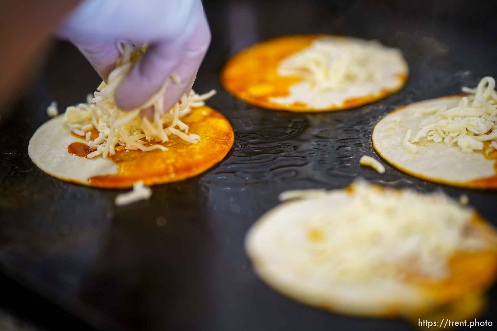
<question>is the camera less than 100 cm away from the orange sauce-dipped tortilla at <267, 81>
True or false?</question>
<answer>true</answer>
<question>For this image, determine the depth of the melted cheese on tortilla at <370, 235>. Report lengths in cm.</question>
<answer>30.9</answer>
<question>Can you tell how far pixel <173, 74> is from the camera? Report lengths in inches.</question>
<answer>15.2</answer>
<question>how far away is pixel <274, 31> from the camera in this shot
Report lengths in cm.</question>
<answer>63.1</answer>
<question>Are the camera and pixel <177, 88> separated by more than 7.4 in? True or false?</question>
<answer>true</answer>
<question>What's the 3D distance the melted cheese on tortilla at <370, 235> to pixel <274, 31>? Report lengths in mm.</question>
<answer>355</answer>
